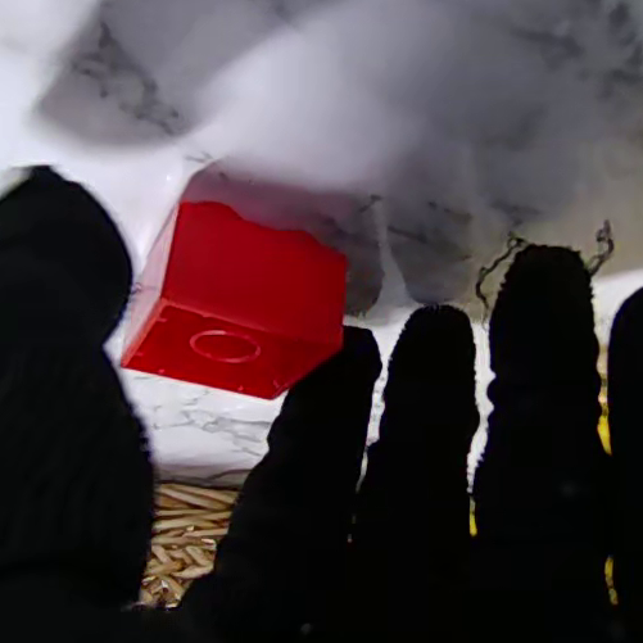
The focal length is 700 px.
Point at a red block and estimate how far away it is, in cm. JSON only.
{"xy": [241, 286], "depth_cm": 11.8}
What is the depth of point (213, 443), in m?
0.248
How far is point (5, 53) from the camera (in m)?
0.096
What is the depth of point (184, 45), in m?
0.094
